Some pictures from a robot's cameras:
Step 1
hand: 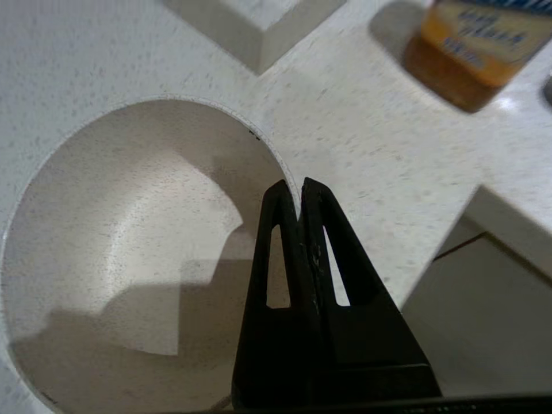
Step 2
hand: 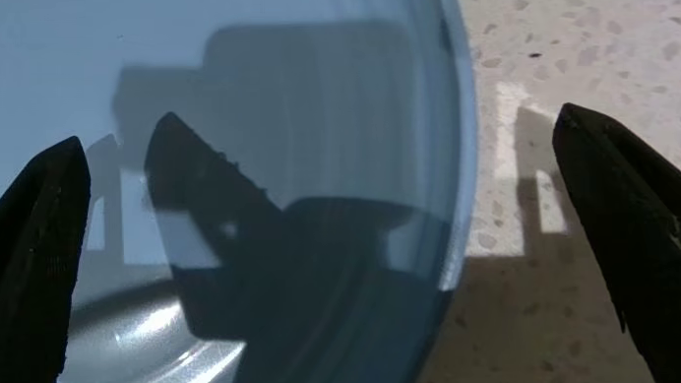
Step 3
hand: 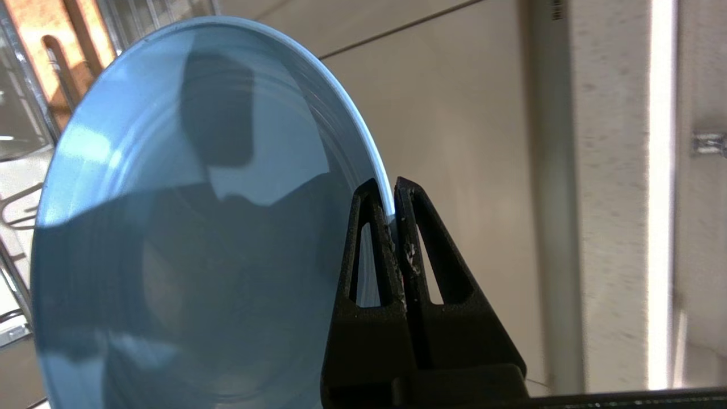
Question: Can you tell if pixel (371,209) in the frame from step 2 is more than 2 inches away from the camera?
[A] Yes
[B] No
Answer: A

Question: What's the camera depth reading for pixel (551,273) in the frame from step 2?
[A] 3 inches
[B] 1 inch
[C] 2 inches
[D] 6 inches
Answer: D

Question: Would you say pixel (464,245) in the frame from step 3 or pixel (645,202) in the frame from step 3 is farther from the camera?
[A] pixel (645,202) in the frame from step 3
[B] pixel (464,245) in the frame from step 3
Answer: B

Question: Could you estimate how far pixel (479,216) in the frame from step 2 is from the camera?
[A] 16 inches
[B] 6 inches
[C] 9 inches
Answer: B

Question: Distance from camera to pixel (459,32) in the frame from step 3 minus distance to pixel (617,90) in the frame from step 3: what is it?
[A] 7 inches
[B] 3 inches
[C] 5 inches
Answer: B

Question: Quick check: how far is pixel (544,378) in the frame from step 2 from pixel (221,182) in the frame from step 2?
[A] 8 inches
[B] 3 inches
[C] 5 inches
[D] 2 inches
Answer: B

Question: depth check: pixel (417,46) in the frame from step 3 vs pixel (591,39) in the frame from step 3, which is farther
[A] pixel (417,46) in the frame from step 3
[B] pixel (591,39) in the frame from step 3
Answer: A

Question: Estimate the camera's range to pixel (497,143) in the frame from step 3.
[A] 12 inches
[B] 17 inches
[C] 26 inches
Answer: A

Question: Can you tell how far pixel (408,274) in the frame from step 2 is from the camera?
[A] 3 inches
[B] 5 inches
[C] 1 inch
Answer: B

